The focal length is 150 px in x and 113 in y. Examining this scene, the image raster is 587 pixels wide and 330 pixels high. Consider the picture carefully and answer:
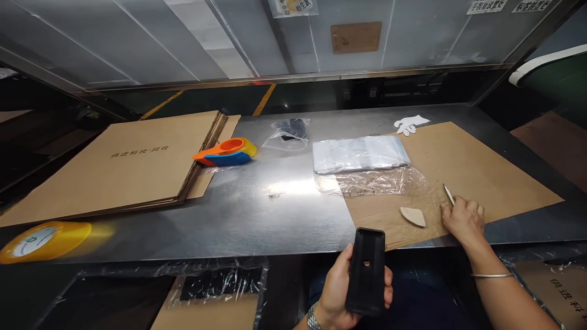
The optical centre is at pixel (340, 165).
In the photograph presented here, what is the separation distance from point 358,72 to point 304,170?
19.37 inches

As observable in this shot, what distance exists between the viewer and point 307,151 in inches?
20.69

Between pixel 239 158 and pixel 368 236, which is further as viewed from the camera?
pixel 239 158

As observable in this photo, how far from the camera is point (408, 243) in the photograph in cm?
34.1

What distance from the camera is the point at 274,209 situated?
400 mm

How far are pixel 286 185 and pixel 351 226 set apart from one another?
9.65 inches

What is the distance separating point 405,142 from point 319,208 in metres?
0.420

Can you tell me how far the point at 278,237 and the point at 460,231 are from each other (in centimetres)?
40.6

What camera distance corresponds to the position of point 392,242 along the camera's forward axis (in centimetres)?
34.4

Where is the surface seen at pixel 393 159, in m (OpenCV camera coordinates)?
(0.163, -0.023, 0.450)

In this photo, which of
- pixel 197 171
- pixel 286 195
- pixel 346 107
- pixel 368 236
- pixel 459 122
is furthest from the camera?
pixel 346 107

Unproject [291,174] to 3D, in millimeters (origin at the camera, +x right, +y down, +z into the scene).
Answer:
(-161, 42, 475)

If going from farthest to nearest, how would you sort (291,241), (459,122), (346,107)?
(346,107) > (459,122) > (291,241)

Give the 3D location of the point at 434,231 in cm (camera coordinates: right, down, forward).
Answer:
(22.5, 21.2, 35.1)

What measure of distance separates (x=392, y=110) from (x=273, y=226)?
2.377 feet

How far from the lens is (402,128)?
57.2cm

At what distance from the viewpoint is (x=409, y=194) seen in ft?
1.345

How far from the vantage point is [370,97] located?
2.833ft

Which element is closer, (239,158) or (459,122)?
(239,158)

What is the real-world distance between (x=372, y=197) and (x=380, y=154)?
0.176 meters

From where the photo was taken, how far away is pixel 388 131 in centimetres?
57.1

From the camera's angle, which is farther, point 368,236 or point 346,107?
point 346,107

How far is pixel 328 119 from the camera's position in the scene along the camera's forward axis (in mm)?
643
